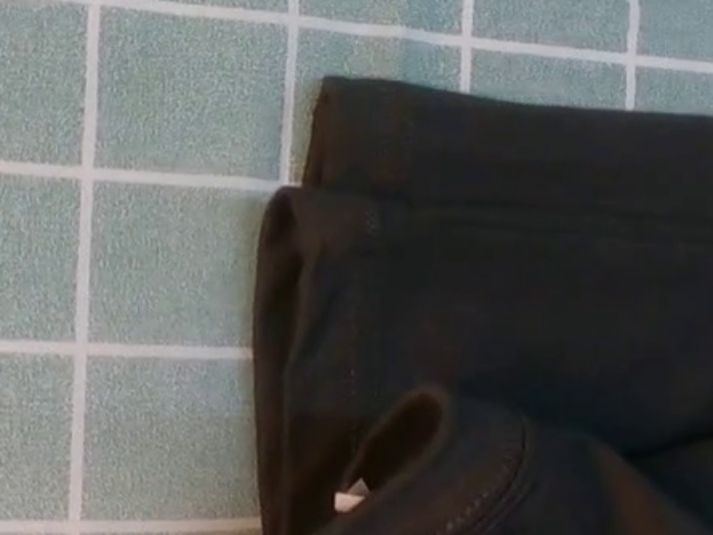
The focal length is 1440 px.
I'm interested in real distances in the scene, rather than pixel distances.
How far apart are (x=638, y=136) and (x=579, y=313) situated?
0.159 ft

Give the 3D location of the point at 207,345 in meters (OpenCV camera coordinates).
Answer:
(-0.034, 0.018, 0.330)

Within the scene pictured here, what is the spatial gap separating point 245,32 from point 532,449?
11.6cm

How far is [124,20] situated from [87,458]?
9.9cm

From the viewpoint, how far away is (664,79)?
382 mm

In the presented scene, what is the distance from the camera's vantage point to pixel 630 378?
366 millimetres

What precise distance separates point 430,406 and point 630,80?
12.0cm

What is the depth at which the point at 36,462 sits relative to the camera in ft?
1.031

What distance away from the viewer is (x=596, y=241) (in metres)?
0.364

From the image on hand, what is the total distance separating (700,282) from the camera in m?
0.376

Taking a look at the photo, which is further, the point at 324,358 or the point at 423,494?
the point at 324,358

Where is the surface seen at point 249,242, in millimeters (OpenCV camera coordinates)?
(-25, -6, 334)

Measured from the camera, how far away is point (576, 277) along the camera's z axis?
361mm

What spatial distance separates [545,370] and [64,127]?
13.0cm

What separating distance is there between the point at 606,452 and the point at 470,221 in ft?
0.210

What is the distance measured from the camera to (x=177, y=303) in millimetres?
327

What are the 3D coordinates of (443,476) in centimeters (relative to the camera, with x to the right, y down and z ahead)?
(1.7, 4.2, 29.2)

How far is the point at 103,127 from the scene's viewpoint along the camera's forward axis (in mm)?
320

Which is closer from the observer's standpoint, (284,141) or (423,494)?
(423,494)

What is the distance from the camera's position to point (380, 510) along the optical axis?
29.1cm

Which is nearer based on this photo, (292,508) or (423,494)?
(423,494)
